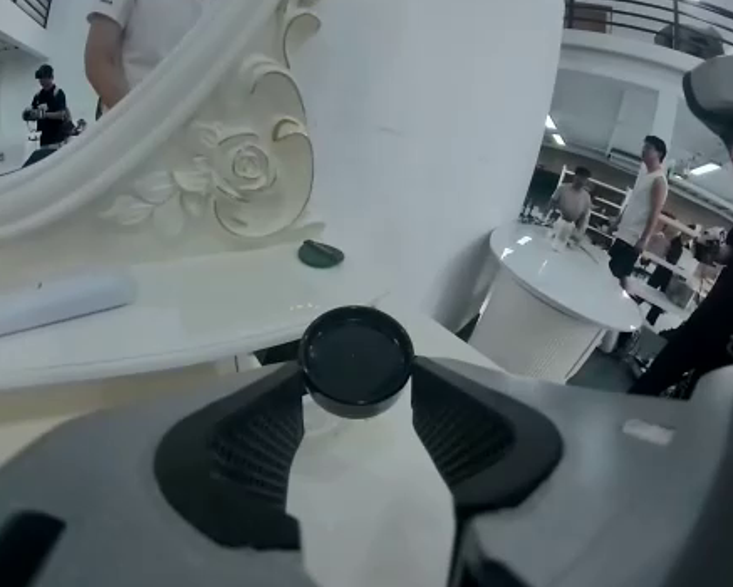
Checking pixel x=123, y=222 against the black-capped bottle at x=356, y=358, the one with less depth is the black-capped bottle at x=356, y=358.
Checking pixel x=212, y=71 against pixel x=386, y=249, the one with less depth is pixel x=212, y=71.
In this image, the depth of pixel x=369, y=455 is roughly 21 cm.
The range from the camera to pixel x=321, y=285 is 25 cm.
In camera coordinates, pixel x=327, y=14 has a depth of 17 cm.
